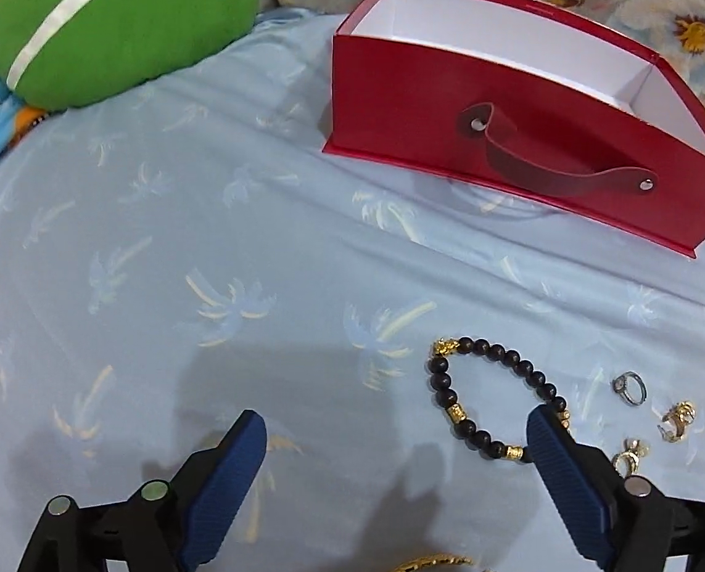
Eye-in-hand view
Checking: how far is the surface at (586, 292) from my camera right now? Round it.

20 cm

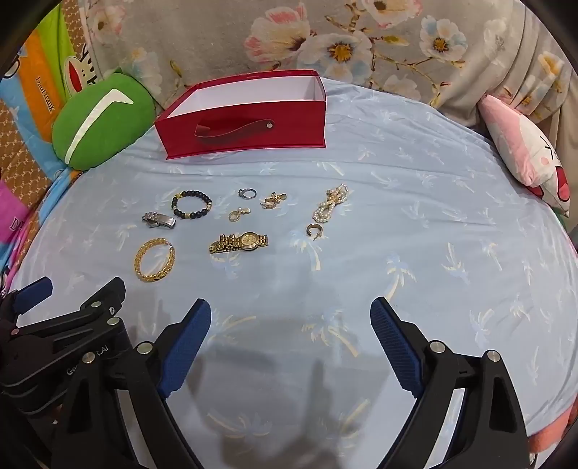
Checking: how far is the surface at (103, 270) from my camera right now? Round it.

22 cm

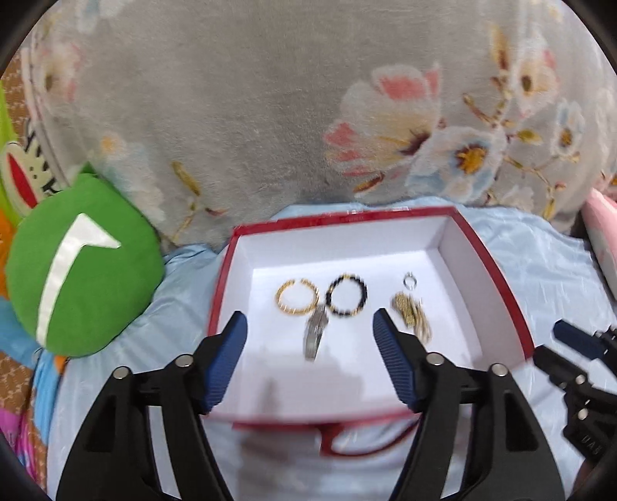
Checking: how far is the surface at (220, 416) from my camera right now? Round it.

21 cm

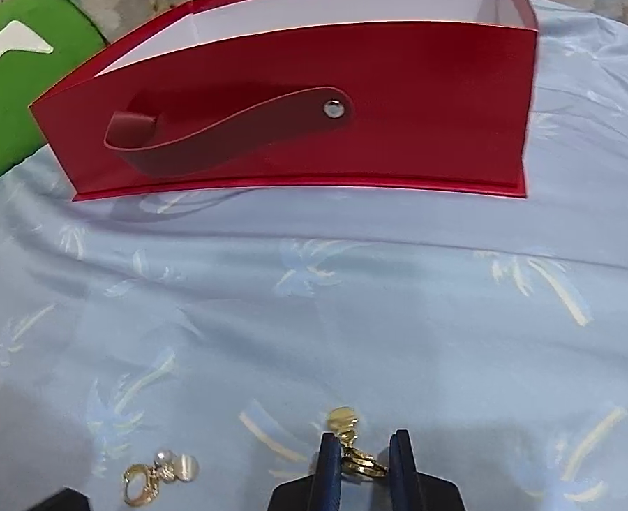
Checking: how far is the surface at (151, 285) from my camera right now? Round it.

20 cm

